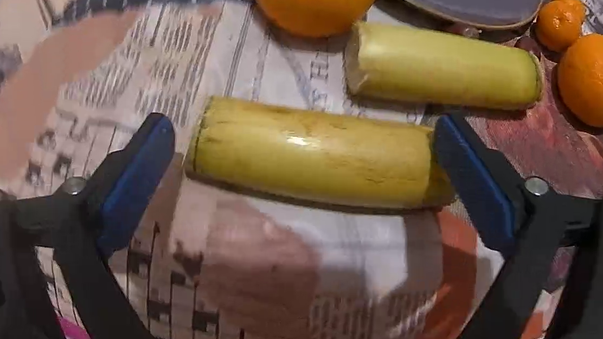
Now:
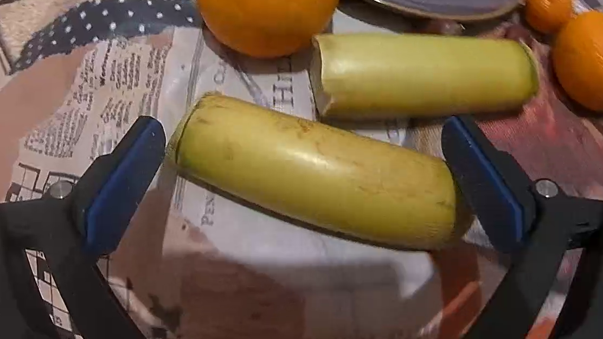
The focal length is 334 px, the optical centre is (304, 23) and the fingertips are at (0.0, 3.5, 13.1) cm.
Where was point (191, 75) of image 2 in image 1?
[237, 46]
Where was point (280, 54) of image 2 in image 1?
[322, 35]
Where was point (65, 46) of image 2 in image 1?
[116, 8]
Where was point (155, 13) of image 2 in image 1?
out of view
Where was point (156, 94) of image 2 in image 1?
[203, 59]
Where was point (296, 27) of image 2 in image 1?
[341, 13]
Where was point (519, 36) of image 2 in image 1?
[529, 47]
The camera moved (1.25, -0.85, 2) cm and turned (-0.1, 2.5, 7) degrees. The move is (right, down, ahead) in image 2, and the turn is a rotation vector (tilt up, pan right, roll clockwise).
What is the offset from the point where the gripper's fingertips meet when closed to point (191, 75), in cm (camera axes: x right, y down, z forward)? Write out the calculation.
Match in image 1: (237, 46)
Lens distortion: too large to triangulate
Depth by eye ~ 14.5 cm
Right of the camera ~ -5.2 cm
Down from the camera ~ 2.3 cm
From the fingertips = (right, down, depth) - fingertips = (-5.2, 2.3, 14.5) - (0.0, 3.5, 13.1) = (-5.2, -1.2, 1.4) cm
Between the fingers? no
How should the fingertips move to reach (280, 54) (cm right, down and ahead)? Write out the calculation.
Match in image 1: (322, 35)
Lens distortion: small
Corrected for the turn = (322, 35) rotated by (0.1, -2.5, -7) degrees = (309, 33)
Shift in x = 309 - 280 = 29 px
Pixels from centre = 309 - 304 = 5 px
Depth = (focal length * move right - pixels from centre * move ahead) / shift = (334 * 1.25 - 5 * 2) / 29 = (417.5 - 10) / 29 = 407.5 / 29 = 14.1 cm
Right of the camera = (x - centre x) * depth / focal length = (280 - 304) * 14.1 / 334 = -1.0 cm
Down from the camera = (y - centre y) * depth / focal length = (54 - 23) * 14.1 / 334 = 1.3 cm
From the fingertips = (right, down, depth) - fingertips = (-1.0, 1.3, 14.1) - (0.0, 3.5, 13.1) = (-1.0, -2.2, 1.0) cm
Between the fingers? no
